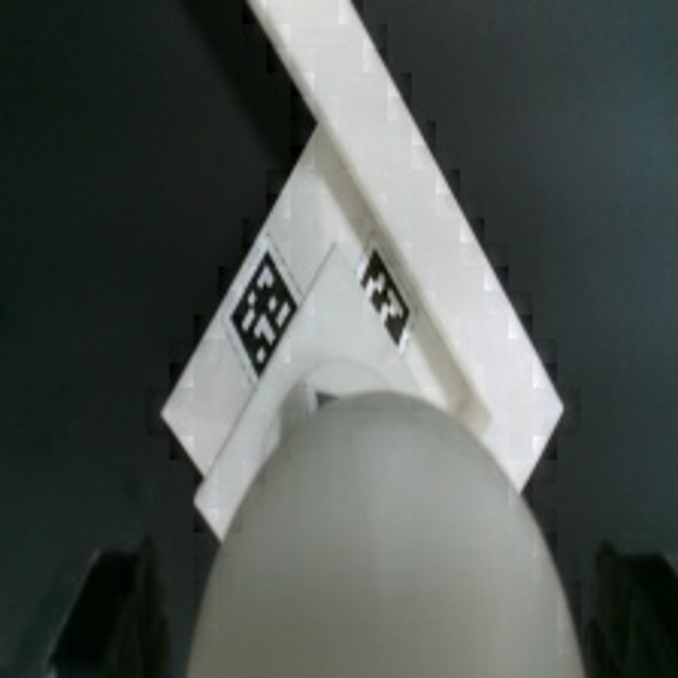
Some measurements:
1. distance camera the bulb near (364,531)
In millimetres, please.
69
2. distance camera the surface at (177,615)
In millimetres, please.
198
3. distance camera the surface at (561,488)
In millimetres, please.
215
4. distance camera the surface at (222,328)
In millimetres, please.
178
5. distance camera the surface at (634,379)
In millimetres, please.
214
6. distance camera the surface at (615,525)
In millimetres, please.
220
